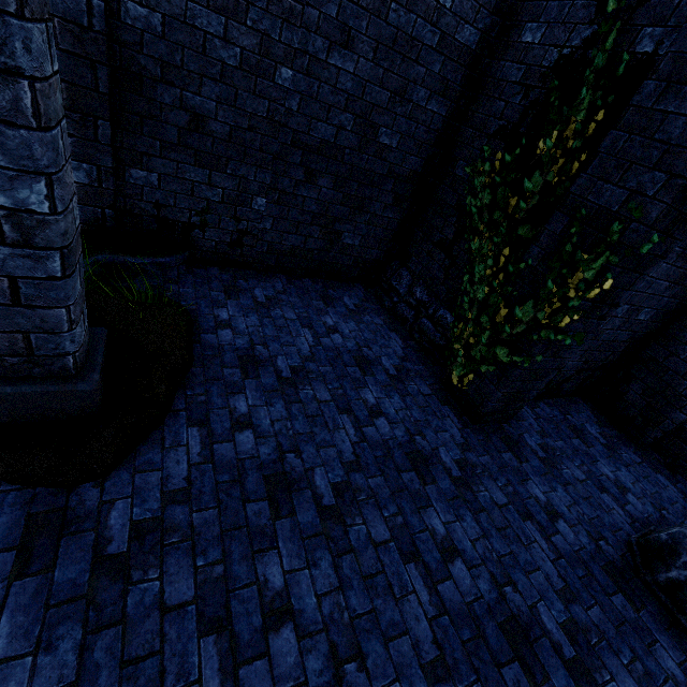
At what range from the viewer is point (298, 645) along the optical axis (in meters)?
2.12

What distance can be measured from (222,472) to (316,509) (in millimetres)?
818

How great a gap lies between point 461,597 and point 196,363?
3.16 metres

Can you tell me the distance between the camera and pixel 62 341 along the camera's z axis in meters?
2.26

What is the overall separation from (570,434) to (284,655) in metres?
4.64

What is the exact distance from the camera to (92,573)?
2.05m

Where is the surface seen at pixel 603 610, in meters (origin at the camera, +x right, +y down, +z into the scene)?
(2.26, 2.31, 2.98)

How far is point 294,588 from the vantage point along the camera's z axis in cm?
234

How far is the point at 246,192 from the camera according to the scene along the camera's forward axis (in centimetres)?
470

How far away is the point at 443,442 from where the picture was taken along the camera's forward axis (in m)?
3.92

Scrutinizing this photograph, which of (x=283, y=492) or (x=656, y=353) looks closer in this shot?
(x=283, y=492)

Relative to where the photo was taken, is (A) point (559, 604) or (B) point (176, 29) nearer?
(A) point (559, 604)

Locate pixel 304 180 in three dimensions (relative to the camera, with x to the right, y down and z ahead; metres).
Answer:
(-0.55, -2.30, 4.86)

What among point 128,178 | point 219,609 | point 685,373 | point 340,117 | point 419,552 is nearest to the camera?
point 219,609

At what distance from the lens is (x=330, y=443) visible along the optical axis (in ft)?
11.1

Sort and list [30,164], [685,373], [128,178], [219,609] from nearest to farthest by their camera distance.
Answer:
[30,164] → [219,609] → [128,178] → [685,373]

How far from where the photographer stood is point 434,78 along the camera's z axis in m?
4.59

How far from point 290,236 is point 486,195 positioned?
2831 mm

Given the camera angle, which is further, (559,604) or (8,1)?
(559,604)

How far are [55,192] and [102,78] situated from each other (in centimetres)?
270

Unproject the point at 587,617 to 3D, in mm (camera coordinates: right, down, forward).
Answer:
(2047, 2299, 2879)

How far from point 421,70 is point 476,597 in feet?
19.1

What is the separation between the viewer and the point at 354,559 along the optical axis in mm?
2613
